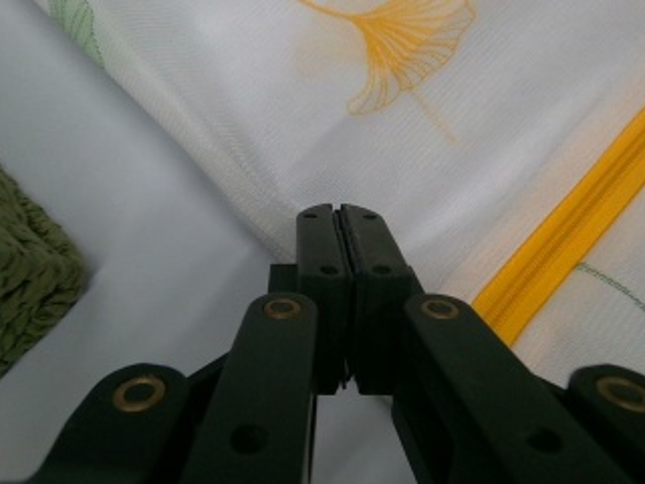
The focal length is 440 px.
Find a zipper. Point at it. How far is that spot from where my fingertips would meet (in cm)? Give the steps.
Where the fingertips would meet: pixel (345, 250), depth ≈ 11.2 cm
Zipper: pixel (605, 182), depth ≈ 12.0 cm
Ahead = object depth - fingertip depth = 12.0 - 11.2 = 0.8 cm
Right of the fingertips ≈ 7.3 cm
Down from the fingertips ≈ -1.8 cm
Straight-line distance = √(ahead² + right² + down²) = √(0.8² + 7.3² + (-1.8)²) = 7.6 cm
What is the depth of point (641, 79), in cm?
12.6
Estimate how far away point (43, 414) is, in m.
0.111
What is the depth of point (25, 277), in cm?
9.0
